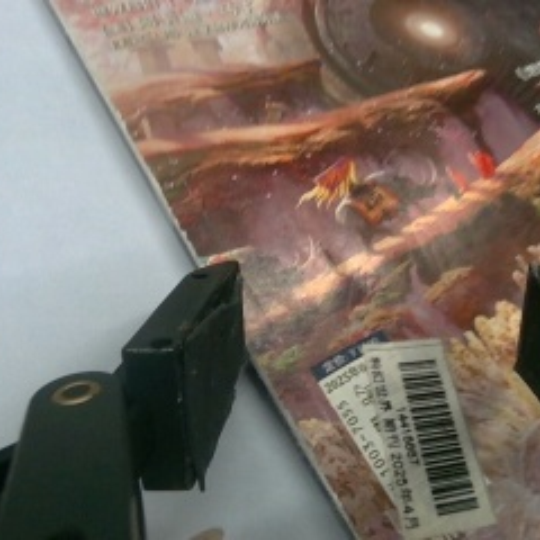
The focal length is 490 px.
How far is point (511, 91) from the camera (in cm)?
17.5
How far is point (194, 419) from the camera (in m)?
0.07
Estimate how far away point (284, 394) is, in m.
0.10
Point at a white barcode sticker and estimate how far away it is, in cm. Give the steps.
Position in the image: (426, 439)
Edge pixels: (384, 445), (464, 428)
Span in pixels = sqrt((464 - 384)^2 + (445 - 428)^2) = 82 px
Actual span: about 1.8 cm
Distance from the camera = focal length * actual span / span in pixels = 490 * 1.8 / 82 = 10.8 cm
